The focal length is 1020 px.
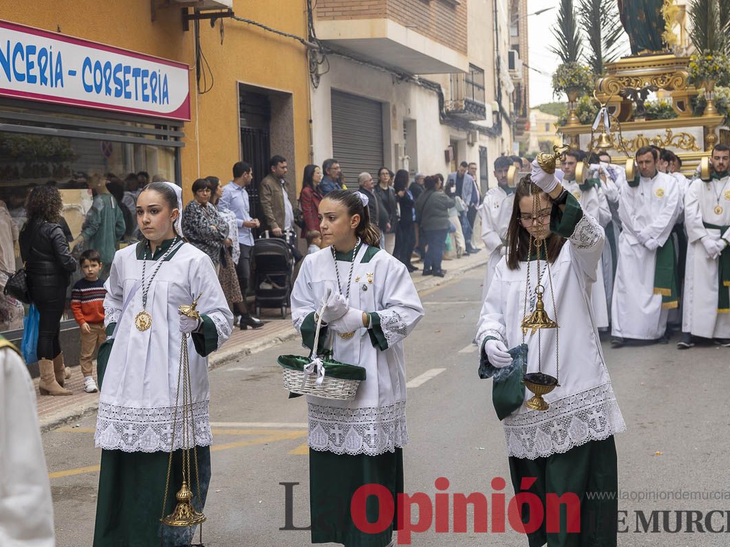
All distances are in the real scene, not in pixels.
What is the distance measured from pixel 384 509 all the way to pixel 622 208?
22.9ft

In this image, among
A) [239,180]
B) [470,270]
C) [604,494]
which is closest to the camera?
[604,494]

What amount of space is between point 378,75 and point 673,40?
27.4 ft

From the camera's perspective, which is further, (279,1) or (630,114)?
(279,1)

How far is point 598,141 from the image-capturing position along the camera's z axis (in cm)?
1255

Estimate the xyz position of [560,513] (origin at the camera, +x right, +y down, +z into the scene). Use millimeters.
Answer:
(763, 938, 4006)

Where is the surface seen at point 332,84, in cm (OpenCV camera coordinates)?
(-58, -339, 1834)

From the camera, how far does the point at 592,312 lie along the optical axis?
433cm

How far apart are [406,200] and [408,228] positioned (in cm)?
54

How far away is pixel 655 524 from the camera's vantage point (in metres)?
5.21

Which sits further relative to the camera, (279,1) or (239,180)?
(279,1)

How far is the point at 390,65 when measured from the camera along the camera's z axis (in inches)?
838

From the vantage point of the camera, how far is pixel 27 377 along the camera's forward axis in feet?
6.67

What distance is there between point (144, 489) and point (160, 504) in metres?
0.11

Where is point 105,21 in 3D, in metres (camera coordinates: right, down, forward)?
(-2.89, -2.80, 11.33)

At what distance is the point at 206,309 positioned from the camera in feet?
15.6

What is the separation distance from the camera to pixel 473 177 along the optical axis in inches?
970

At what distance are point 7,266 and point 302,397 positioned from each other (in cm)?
326

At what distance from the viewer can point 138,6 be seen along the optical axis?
1207 centimetres

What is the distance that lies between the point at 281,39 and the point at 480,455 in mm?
10925

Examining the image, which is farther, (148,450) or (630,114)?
(630,114)

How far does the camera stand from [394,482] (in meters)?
4.72

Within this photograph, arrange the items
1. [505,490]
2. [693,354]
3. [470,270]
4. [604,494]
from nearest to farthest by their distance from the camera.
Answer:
1. [604,494]
2. [505,490]
3. [693,354]
4. [470,270]
